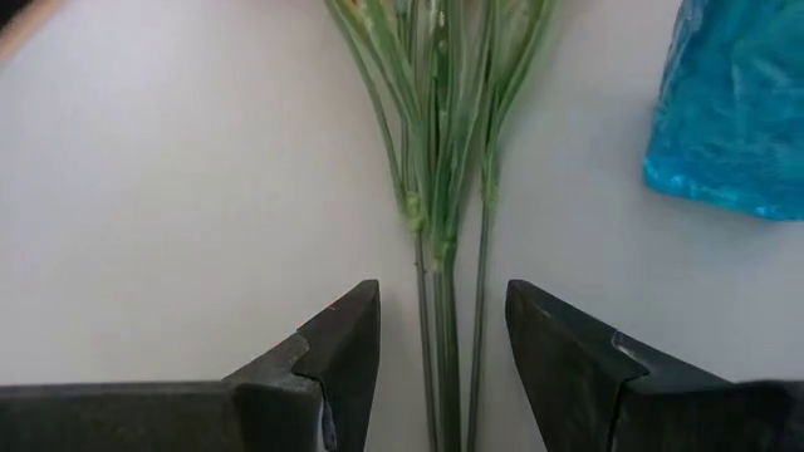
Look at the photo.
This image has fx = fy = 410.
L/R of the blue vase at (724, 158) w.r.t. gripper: right
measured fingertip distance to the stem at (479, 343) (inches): 0.6
